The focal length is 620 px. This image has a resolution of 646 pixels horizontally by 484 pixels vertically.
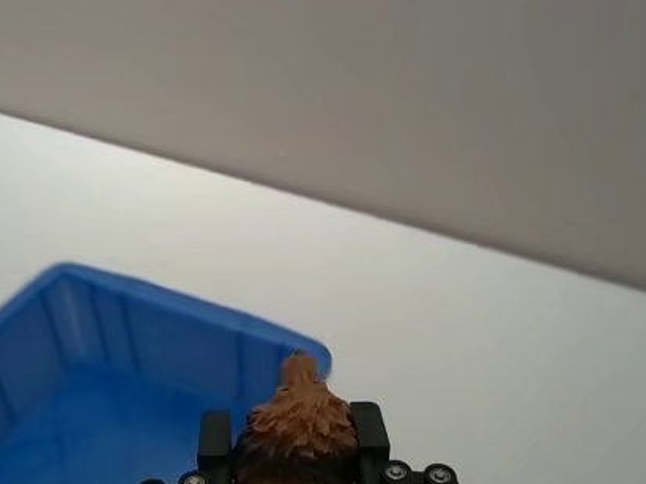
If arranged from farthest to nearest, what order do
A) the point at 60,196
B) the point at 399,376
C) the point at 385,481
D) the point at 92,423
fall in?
the point at 60,196, the point at 399,376, the point at 92,423, the point at 385,481

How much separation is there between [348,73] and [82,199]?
0.26m

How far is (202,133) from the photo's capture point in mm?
583

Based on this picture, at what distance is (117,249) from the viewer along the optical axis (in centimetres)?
48.8

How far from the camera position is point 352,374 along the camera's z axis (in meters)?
0.39

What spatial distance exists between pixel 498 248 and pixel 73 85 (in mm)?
442

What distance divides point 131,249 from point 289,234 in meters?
0.13

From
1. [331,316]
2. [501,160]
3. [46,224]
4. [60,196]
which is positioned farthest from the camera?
[60,196]

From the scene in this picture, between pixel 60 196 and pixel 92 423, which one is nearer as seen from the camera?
pixel 92 423

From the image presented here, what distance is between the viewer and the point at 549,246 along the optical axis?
0.50m

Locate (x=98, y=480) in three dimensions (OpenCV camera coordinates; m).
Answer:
(-0.120, 0.127, 0.317)

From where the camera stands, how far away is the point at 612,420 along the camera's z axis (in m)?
0.38

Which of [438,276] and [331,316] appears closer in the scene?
[331,316]

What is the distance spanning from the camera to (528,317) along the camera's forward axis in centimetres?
44.4

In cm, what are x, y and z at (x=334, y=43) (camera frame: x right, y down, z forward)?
(0.8, -15.1, 48.3)

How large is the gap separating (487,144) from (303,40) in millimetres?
163

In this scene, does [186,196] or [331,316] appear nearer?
[331,316]

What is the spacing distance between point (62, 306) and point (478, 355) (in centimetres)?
26.5

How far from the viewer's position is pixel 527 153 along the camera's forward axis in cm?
46.5

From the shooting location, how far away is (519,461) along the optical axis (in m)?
0.35

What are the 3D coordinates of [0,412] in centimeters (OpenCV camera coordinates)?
(-17.8, 9.4, 32.5)

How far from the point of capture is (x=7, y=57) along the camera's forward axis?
25.14 inches

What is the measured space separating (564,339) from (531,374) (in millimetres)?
44
